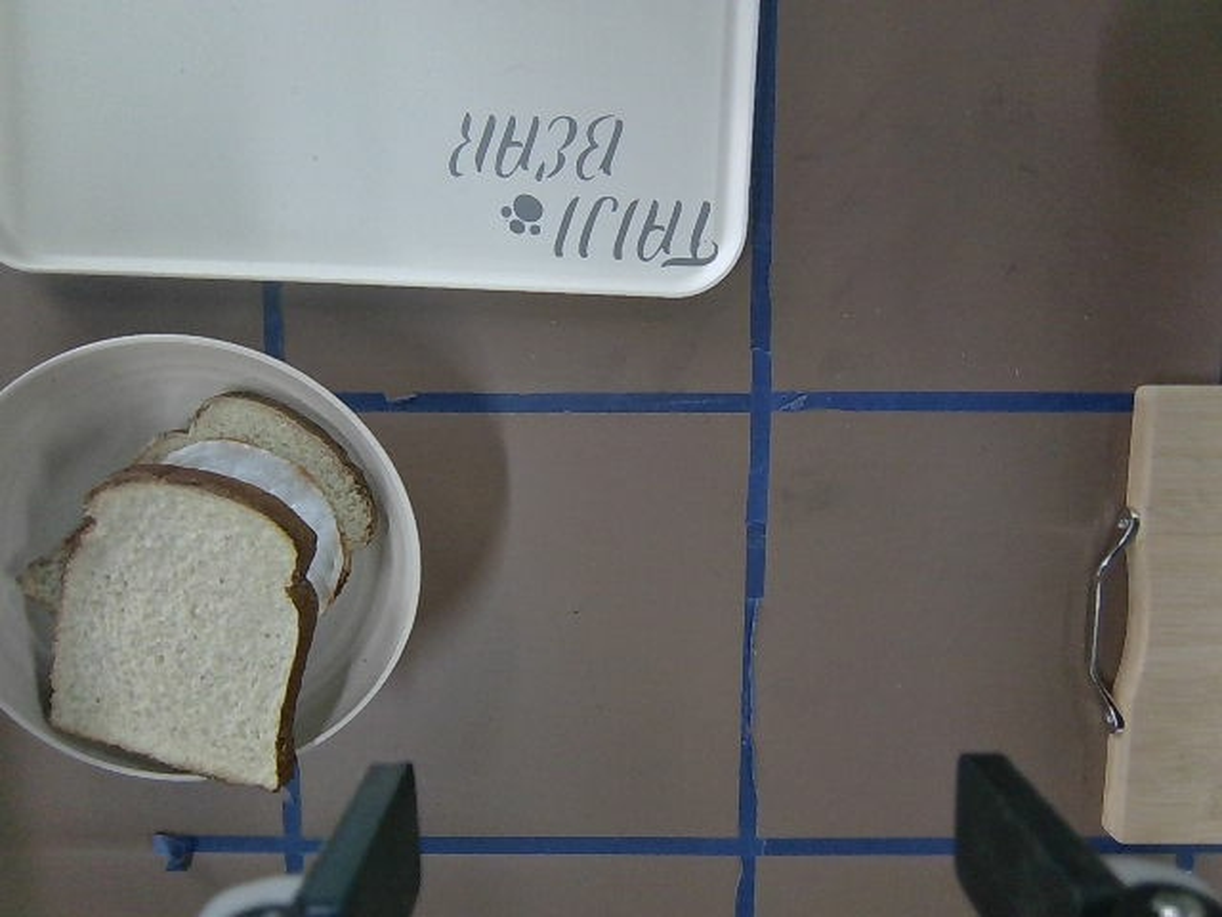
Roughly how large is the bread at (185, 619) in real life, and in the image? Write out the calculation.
True size ≈ 12.3 cm
Edge pixels: (163, 762), (209, 473)
Apparent size = √((209 - 163)² + (762 - 473)²) = 293 px
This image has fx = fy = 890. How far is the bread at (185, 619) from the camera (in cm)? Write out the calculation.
Depth = focal length · true size / apparent size = 890 · 12.3 / 293 = 37.4 cm
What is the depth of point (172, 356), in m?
0.423
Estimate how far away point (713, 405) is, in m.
0.447
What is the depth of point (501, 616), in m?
0.461
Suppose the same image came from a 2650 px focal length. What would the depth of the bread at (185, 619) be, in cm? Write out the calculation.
Depth = focal length · true size / apparent size = 2650 · 12.3 / 293 = 111.2 cm
